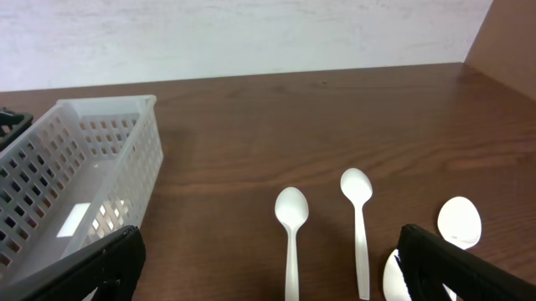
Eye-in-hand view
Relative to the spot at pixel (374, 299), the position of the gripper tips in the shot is higher.
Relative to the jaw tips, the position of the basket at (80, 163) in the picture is higher.
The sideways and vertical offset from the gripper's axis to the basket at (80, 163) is 9.6 inches to the left and 3.6 inches down.
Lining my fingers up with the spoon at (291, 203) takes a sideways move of 1.1 inches to the right.
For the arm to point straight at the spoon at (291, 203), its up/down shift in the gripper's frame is 4.5 inches down.
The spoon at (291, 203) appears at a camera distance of 12.2 inches.
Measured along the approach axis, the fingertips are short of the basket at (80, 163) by 9.5 inches.
